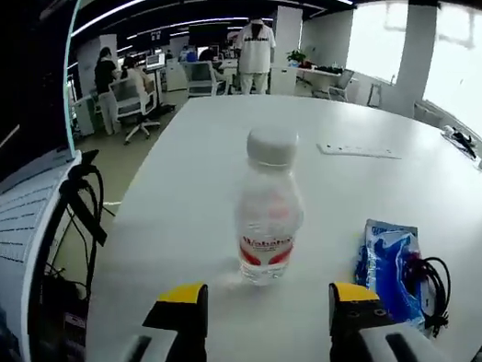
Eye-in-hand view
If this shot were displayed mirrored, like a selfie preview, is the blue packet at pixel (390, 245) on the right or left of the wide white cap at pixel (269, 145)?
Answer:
Left
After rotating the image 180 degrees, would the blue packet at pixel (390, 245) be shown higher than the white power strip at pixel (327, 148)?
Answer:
Yes
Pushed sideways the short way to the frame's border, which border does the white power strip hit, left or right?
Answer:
Right
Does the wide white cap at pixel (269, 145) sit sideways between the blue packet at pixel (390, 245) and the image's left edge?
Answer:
Yes
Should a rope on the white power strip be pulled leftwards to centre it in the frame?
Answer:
Yes
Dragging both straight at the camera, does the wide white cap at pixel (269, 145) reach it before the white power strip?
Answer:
Yes
